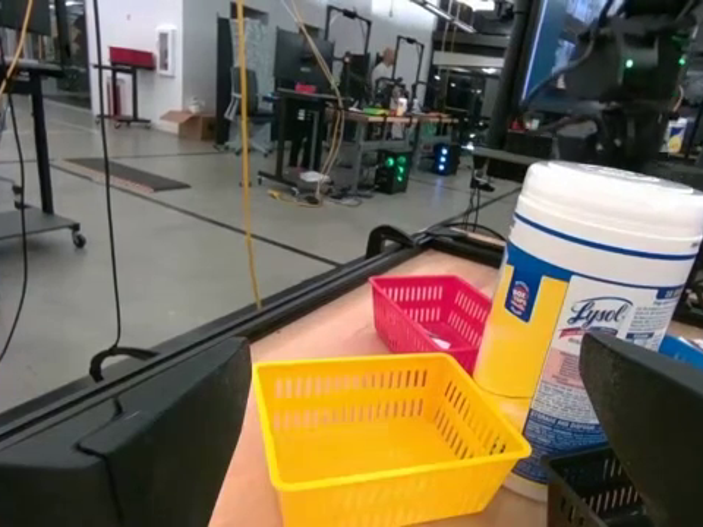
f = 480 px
From the hand camera, give the yellow tray seen at column 372, row 417's vertical offset from the gripper centerline.
A) down by 7 inches
B) up by 7 inches
Answer:
A
How far forward until the jaws are level with the yellow tray seen at column 372, row 417?
A) 8 inches
B) 5 inches
Answer:
A
